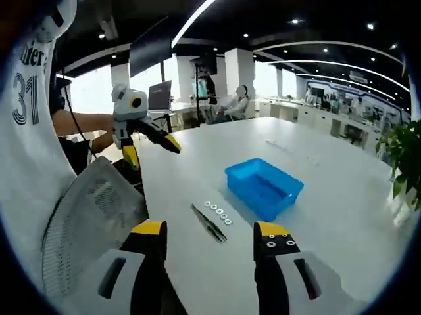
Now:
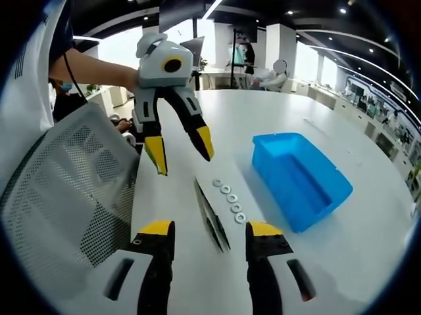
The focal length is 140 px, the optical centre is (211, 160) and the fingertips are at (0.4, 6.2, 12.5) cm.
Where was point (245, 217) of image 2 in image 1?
[231, 220]
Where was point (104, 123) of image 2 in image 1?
[114, 173]
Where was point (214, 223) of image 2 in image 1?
[212, 227]
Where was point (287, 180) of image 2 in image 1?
[253, 193]
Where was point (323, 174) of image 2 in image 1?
[282, 184]
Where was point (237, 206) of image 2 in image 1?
[223, 215]
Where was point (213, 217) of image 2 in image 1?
[211, 224]
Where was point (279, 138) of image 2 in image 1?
[244, 165]
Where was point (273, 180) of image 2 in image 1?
[244, 195]
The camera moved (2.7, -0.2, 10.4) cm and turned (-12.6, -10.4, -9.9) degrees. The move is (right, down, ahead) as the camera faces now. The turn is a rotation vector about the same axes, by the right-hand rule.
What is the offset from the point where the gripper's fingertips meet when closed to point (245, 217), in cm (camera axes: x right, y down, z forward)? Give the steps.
Match in image 1: (231, 220)
Lens distortion: too large to triangulate
Depth by eye ~ 17.0 cm
Right of the camera ~ 4.5 cm
Down from the camera ~ 7.6 cm
Offset = (right, down, depth) - fingertips = (4.5, 7.6, 17.0) - (0.4, 6.2, 12.5) = (4.1, 1.4, 4.5) cm
Would the fingertips close on that exact spot? no
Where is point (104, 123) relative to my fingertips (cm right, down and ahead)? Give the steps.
Match in image 1: (114, 173)
Lens distortion: too large to triangulate
Depth by eye ~ 19.6 cm
Right of the camera ~ -19.9 cm
Down from the camera ~ -6.9 cm
Offset = (right, down, depth) - fingertips = (-19.9, -6.9, 19.6) - (0.4, 6.2, 12.5) = (-20.3, -13.1, 7.1) cm
Would the fingertips close on that exact spot? no
